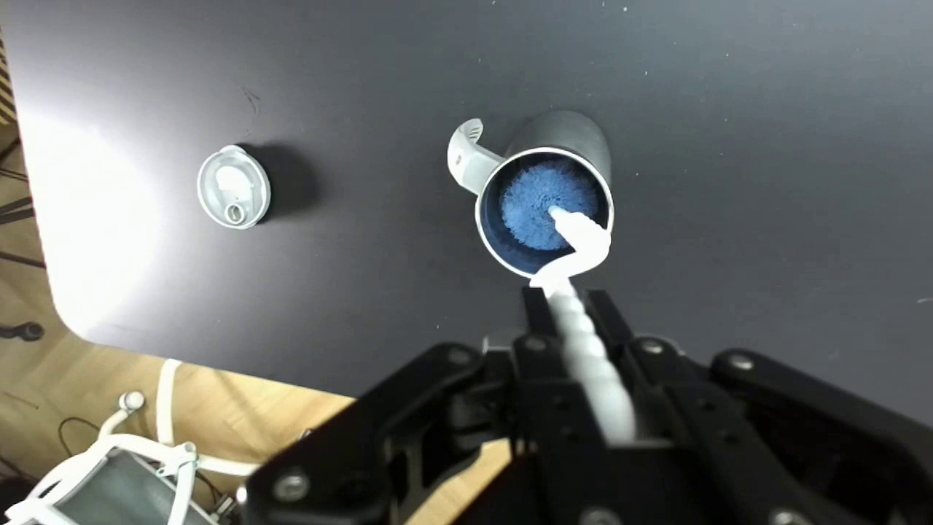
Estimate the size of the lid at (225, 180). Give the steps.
True size ≈ 8.9 cm
Edges: (205, 160), (261, 216)
Size in the image = sqrt((261 - 205)^2 + (216 - 160)^2) = 79 px
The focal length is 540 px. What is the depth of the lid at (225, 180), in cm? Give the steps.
Depth = focal length * true size / size in the image = 540 * 8.9 / 79 = 60.8 cm
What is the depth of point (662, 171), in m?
0.53
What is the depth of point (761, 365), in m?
0.12
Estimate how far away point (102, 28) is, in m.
0.60
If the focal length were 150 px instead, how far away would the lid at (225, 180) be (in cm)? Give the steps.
Depth = focal length * true size / size in the image = 150 * 8.9 / 79 = 16.9 cm
